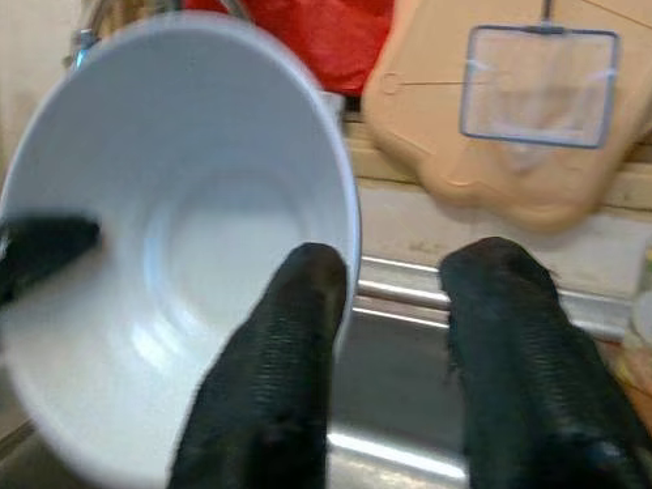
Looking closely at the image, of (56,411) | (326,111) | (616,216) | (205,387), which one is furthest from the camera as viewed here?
(616,216)

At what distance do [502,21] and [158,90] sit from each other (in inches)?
15.07

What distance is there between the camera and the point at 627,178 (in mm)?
479

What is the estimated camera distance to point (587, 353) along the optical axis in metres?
0.07

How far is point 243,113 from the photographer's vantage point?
0.721 ft

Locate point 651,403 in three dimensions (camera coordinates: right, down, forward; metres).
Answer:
(0.247, 0.121, 0.393)

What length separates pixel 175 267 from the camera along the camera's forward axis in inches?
9.93

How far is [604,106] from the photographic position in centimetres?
43.1

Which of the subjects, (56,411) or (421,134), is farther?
(421,134)

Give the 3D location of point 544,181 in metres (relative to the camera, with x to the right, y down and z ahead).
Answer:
(0.209, -0.061, 0.489)

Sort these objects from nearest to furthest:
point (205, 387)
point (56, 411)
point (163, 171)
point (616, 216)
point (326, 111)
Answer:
point (205, 387) → point (326, 111) → point (56, 411) → point (163, 171) → point (616, 216)

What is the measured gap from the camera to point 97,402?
0.22 meters

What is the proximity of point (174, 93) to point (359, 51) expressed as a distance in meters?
0.40

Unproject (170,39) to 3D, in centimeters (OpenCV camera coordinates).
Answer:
(-6.2, -8.2, 20.9)

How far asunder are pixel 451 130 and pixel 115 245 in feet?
1.21

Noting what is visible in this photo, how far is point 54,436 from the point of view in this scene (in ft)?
0.68

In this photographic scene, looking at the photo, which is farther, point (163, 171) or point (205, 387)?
point (163, 171)

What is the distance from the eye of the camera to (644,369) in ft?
1.30

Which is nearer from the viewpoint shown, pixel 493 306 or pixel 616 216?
pixel 493 306

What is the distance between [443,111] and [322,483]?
49.9 centimetres

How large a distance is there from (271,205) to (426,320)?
30.5 centimetres

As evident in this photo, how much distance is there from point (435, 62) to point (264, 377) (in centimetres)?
50.8

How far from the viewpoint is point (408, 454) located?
1.739 ft
